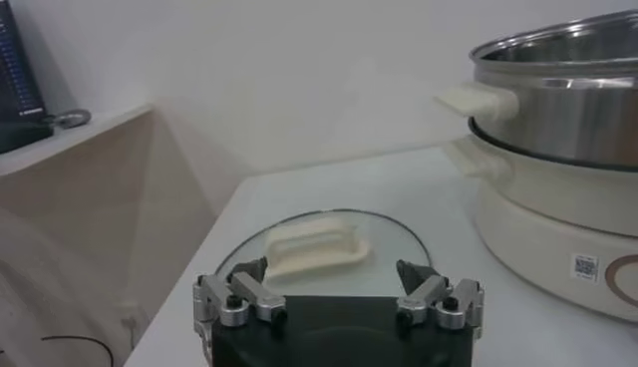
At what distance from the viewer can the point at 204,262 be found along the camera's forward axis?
48.2 cm

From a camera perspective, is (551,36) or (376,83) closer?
(551,36)

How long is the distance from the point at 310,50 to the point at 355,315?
0.587 meters

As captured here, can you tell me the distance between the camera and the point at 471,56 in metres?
0.330

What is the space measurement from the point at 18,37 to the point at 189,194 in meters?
0.446

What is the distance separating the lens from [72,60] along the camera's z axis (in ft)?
2.231

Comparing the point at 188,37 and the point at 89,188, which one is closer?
the point at 188,37

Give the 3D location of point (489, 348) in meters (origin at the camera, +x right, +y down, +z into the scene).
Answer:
(0.146, 0.141, 0.280)

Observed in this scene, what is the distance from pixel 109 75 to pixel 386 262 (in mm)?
685

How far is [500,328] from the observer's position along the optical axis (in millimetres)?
294

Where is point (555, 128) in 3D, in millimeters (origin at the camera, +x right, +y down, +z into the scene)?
(173, -42, 239)

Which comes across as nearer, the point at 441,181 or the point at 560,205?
the point at 560,205

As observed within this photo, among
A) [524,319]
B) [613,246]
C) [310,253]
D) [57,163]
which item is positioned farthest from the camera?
[57,163]

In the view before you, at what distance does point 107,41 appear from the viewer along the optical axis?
25.93 inches

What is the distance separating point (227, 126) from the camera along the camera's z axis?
0.714 m

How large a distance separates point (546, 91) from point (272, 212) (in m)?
0.433

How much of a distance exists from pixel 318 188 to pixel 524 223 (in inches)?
14.63

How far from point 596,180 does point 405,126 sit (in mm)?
466

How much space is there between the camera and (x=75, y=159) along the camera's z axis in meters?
0.776

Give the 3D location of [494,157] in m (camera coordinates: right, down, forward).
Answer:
(0.159, -0.025, 0.298)

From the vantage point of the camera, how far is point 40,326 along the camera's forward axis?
1.011 m

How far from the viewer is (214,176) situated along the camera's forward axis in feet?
2.518

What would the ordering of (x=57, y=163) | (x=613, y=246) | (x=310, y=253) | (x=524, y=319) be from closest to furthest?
(x=613, y=246), (x=524, y=319), (x=310, y=253), (x=57, y=163)
